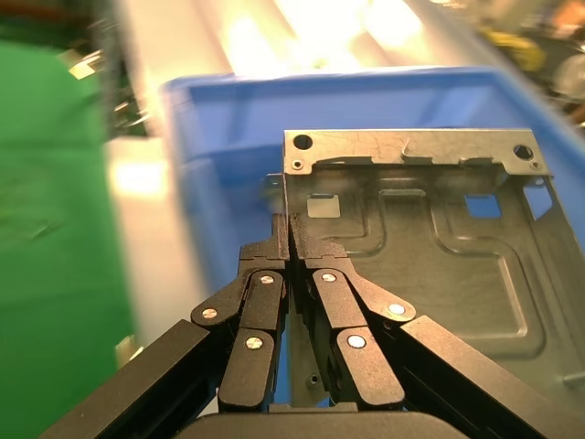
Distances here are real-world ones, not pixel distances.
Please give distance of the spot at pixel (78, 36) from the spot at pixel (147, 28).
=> approx 82.3 inches
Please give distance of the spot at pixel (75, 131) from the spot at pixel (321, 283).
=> approx 26.7 inches
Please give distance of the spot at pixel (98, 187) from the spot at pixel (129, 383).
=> approx 23.4 inches
